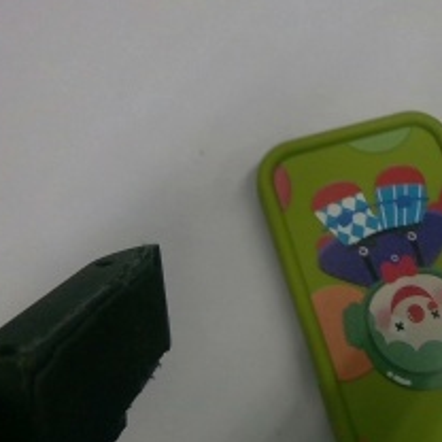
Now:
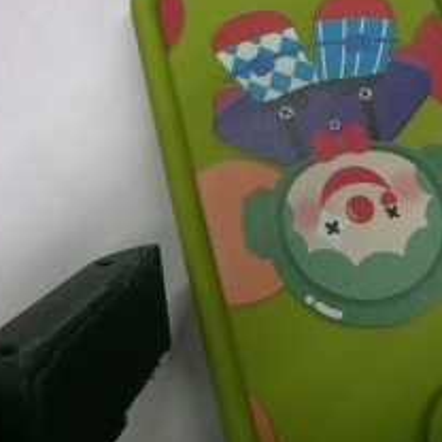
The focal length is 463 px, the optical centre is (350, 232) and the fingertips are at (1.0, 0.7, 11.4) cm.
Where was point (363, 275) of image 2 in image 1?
[421, 356]
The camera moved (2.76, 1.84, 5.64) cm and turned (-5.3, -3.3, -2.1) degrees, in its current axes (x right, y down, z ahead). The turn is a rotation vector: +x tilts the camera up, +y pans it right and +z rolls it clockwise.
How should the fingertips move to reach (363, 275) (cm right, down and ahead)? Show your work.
Match in image 1: (421, 356)
Lens distortion: small
Without the rotation = (421, 356) rotated by (5.3, 3.3, 2.1) degrees = (443, 315)
Disparity in x = 443 - 363 = 80 px
Pixels from centre = 443 - 350 = 93 px
Depth = (focal length * move right - pixels from centre * move ahead) / disparity = (463 * 2.76 - 93 * 5.64) / 80 = (1277.88 - 524.52) / 80 = 753.36 / 80 = 9.4 cm
Right of the camera = (x - centre x) * depth / focal length = (363 - 350) * 9.4 / 463 = 0.3 cm
Down from the camera = (y - centre y) * depth / focal length = (275 - 232) * 9.4 / 463 = 0.9 cm
Offset = (right, down, depth) - fingertips = (0.3, 0.9, 9.4) - (1.0, 0.7, 11.4) = (-0.7, 0.2, -2.0) cm
Is that point where the fingertips would close? yes
